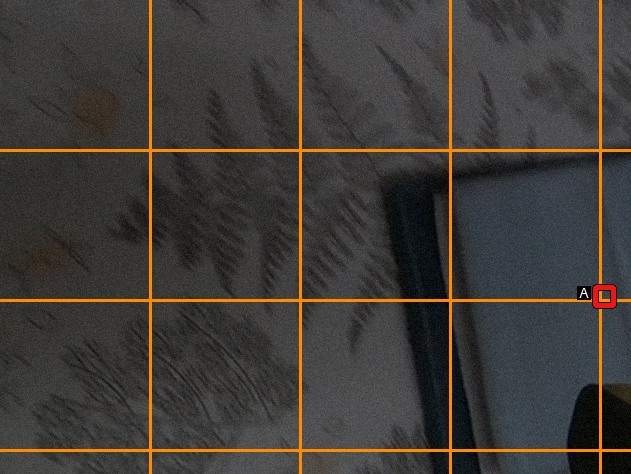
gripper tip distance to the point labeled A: 18.4 cm
